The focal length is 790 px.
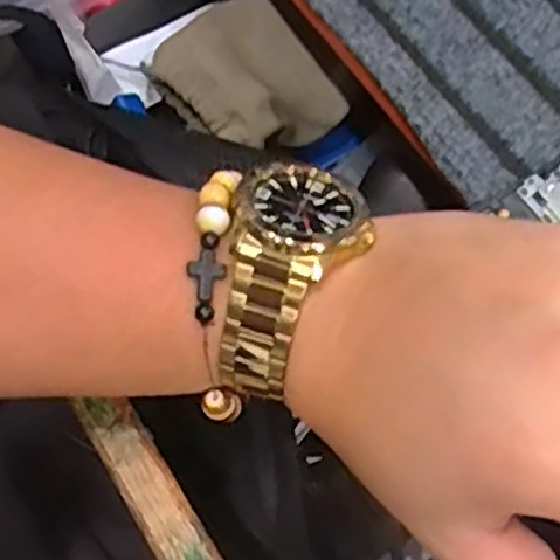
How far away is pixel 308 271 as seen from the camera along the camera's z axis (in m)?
0.229

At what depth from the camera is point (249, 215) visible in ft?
0.780

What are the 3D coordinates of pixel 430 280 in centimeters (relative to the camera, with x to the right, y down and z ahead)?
(4.1, 0.0, 21.7)

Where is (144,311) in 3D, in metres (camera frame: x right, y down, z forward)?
(-0.040, 0.009, 0.232)

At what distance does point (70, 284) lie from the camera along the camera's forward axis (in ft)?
0.755

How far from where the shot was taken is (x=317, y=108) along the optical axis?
16.75 inches

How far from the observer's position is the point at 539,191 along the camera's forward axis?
1.019ft

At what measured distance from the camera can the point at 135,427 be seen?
0.278 m

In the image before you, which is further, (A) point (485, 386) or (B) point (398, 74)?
(B) point (398, 74)

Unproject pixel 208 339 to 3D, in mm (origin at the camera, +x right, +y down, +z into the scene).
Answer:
(-21, 18, 235)

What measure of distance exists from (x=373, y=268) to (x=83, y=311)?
0.279 feet

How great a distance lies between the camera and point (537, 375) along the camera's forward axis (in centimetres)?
19.0

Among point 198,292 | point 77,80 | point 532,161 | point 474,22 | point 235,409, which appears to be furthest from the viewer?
point 77,80

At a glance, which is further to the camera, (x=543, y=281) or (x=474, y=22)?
(x=474, y=22)

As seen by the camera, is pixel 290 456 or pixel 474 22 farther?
pixel 474 22

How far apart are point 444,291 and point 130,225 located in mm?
94

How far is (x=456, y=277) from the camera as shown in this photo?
21.4 centimetres

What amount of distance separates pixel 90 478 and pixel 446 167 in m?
0.261

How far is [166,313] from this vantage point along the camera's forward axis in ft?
0.765

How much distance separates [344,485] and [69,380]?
18.2 centimetres

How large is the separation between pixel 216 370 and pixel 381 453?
0.061 m

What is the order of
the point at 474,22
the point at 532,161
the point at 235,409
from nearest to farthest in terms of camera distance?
1. the point at 235,409
2. the point at 532,161
3. the point at 474,22
